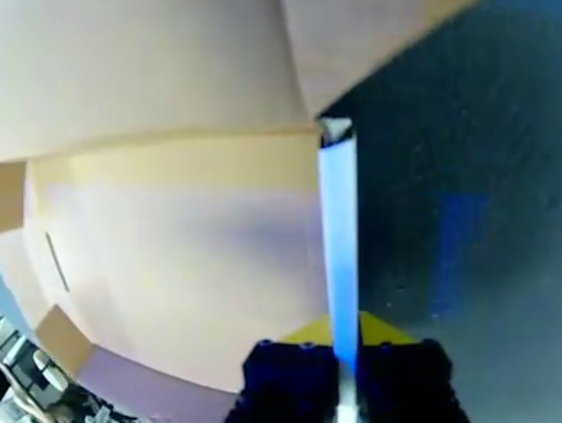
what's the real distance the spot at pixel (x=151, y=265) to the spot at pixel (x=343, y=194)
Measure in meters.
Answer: Close to 0.110 meters.
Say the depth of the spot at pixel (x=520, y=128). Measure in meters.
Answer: Depth: 0.073 meters.
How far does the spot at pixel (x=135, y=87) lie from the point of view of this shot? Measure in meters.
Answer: Approximately 0.101 meters.
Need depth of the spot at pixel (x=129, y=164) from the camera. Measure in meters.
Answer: Maybe 0.119 meters.
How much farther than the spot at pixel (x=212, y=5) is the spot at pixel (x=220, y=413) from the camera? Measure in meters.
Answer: Just about 0.062 meters.
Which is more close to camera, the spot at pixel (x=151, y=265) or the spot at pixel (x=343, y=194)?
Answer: That's the spot at pixel (x=343, y=194).
